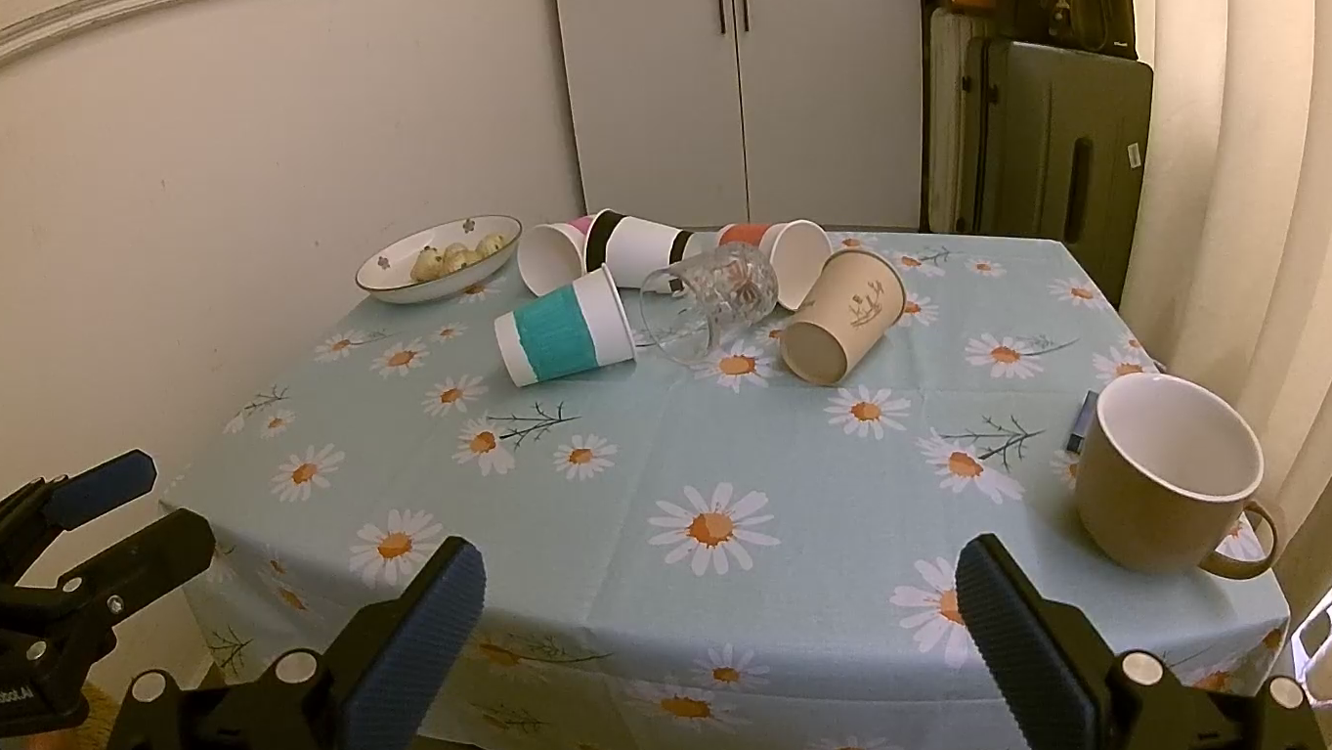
- the teal-banded cup at (574, 329) longest dimension: 0.092 m
- the teal-banded cup at (574, 329)/the brown mug at (1171, 465) farther from lens: the teal-banded cup
- Euclidean distance the beige paper cup at (856, 298) to the brown mug at (1171, 465): 0.230 m
- object width the teal-banded cup at (574, 329): 0.060 m
- the beige paper cup at (856, 298) breadth: 0.057 m
